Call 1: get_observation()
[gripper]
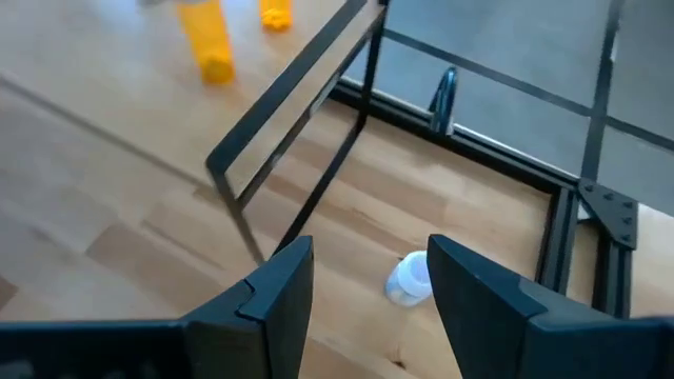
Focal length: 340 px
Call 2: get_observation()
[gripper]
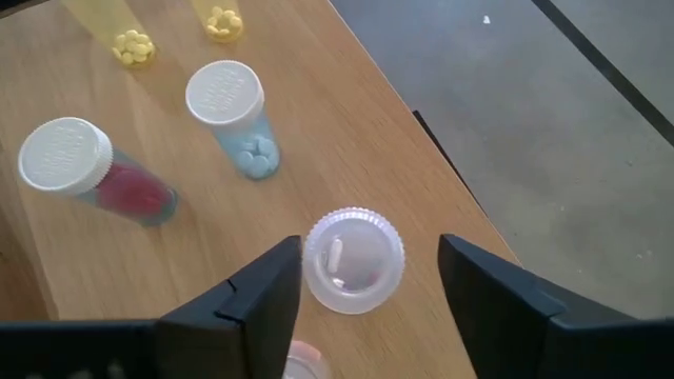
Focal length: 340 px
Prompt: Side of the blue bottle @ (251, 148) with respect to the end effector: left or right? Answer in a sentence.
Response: That's left.

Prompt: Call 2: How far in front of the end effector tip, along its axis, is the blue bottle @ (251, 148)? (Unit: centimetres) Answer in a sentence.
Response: The blue bottle @ (251, 148) is 4.5 centimeters ahead.

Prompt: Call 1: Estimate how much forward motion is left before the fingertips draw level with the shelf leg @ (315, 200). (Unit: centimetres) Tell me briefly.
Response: About 22.3 centimeters, forward only.

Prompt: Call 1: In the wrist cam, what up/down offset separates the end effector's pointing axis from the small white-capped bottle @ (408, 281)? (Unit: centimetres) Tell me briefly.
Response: Roughly 9.9 centimeters down.

